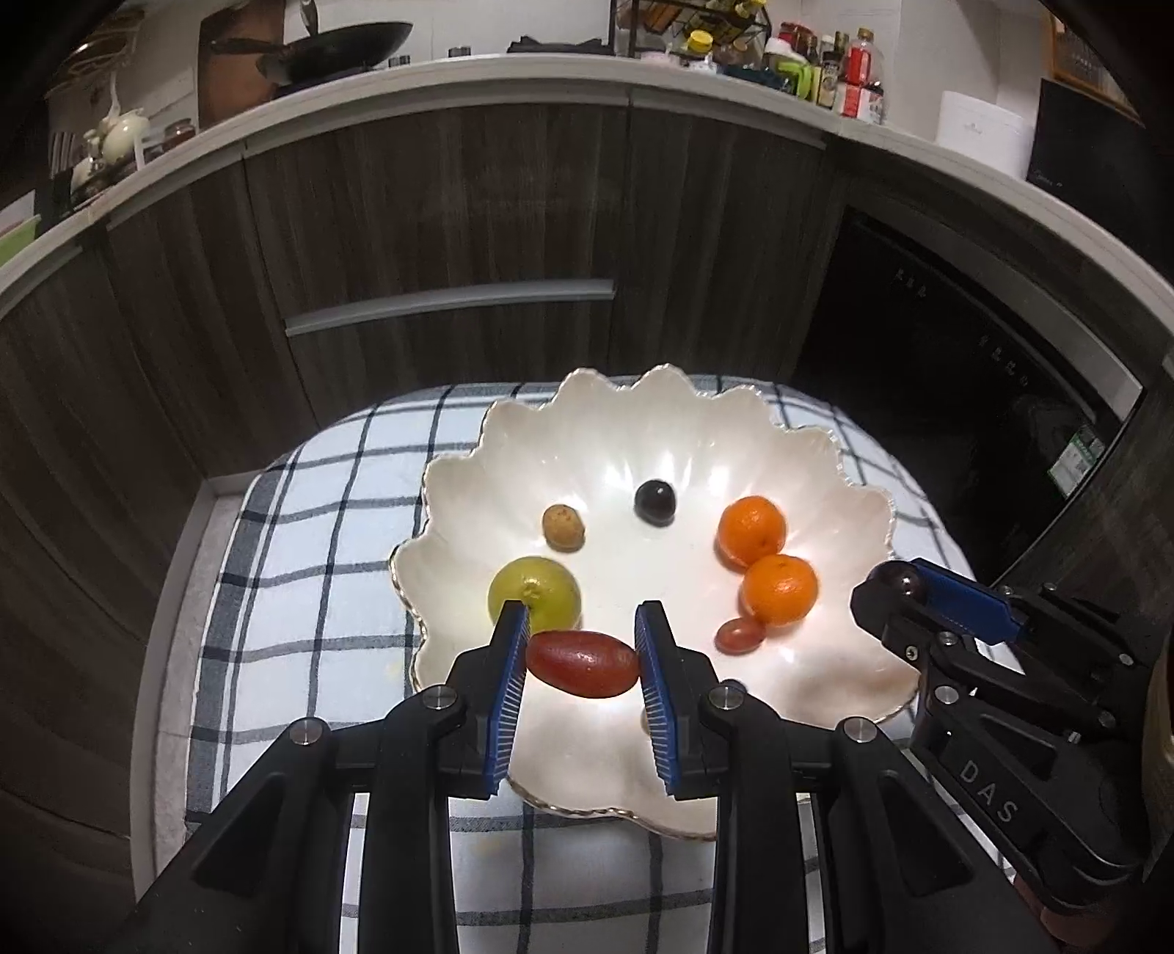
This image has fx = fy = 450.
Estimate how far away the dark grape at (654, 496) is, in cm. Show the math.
Physical size ≈ 3.1 cm
Opposite edges: (654, 479), (654, 527)
Apparent size = 527 - 479 = 48 px
Depth = focal length * physical size / apparent size = 450 * 3.1 / 48 = 29.1 cm
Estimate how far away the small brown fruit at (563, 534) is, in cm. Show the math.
Physical size ≈ 3.0 cm
Opposite edges: (563, 504), (563, 552)
Apparent size = 552 - 504 = 48 px
Depth = focal length * physical size / apparent size = 450 * 3.0 / 48 = 28.1 cm
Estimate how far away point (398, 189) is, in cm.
51.3
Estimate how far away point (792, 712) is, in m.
0.207
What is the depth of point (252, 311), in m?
0.583
